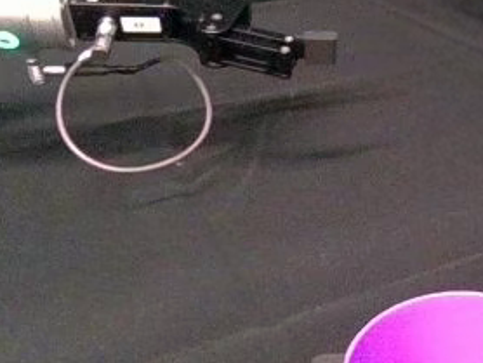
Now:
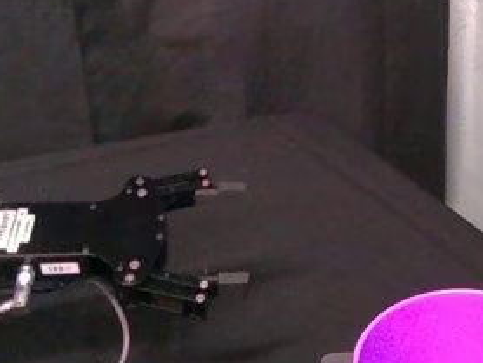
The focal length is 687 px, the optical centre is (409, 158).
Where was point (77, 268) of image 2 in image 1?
[158, 25]
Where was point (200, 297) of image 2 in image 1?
[285, 49]
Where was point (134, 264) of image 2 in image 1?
[216, 17]
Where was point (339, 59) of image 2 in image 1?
out of view
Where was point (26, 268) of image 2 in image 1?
[107, 19]
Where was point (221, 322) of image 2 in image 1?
[306, 129]
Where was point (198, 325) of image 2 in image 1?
[284, 133]
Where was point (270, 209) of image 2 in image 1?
[357, 53]
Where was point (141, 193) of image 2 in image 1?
out of view
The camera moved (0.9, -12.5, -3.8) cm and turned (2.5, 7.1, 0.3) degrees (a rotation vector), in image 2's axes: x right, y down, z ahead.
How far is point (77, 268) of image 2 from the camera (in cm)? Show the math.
In image 1: (158, 25)
Lens distortion: small
Corrected for the turn = (158, 25) rotated by (-2.5, -7.1, -0.3) degrees = (58, 51)
Disparity in y = 51 - 268 = -217 px
Pixels from centre = 51 - 158 = -107 px
Depth = (focal length · move down - pixels from centre · move ahead) / disparity = (687 · (-12.5) - (-107) · (-3.8)) / (-217) = (-8587.5 - 406.6) / (-217) = -8994.1 / (-217) = 41.4 cm
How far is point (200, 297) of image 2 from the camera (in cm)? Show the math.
In image 1: (285, 49)
Lens distortion: small
Corrected for the turn = (285, 49) rotated by (-2.5, -7.1, -0.3) degrees = (195, 78)
Disparity in y = 78 - 297 = -219 px
Pixels from centre = 78 - 158 = -80 px
Depth = (focal length · move down - pixels from centre · move ahead) / disparity = (687 · (-12.5) - (-80) · (-3.8)) / (-219) = (-8587.5 - 304) / (-219) = -8891.5 / (-219) = 40.6 cm
